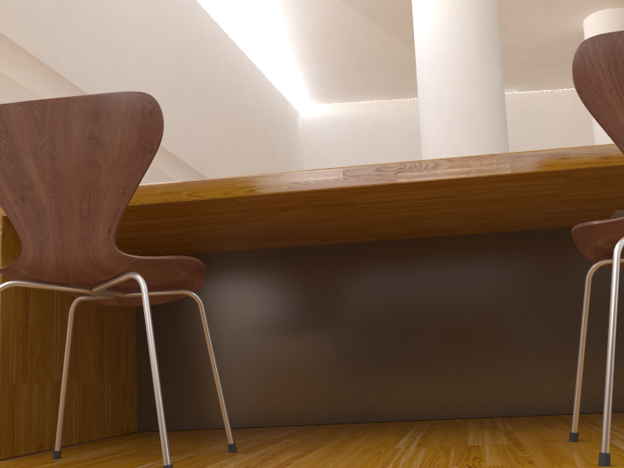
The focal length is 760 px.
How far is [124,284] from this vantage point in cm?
153

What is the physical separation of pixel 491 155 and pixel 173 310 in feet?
4.14

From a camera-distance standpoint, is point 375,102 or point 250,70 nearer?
point 250,70

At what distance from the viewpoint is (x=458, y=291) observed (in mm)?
2300

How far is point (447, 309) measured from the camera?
2.30m

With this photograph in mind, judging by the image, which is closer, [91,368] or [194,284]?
[194,284]

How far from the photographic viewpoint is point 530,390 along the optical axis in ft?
7.25

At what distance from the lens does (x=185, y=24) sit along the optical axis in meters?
4.95

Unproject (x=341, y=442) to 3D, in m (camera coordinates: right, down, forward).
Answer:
(0.07, 0.48, 1.72)

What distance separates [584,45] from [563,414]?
4.30 ft

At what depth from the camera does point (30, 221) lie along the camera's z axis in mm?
1455

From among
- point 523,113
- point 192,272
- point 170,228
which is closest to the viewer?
point 192,272

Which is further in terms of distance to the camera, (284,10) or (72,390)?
(284,10)

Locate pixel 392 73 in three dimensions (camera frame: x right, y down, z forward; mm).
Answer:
(792, -1580, 7506)

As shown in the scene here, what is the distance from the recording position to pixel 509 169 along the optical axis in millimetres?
1607

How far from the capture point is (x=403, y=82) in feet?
25.4

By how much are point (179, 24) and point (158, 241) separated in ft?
9.67

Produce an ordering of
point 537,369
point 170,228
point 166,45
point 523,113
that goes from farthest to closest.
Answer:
1. point 523,113
2. point 166,45
3. point 537,369
4. point 170,228

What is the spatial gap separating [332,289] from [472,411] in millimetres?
570

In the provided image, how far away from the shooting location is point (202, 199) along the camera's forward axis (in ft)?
5.70

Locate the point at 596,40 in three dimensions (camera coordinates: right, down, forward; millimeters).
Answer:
(467, -318, 1233)

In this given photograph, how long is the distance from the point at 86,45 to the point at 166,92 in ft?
3.15

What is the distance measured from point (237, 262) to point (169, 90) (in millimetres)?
2391
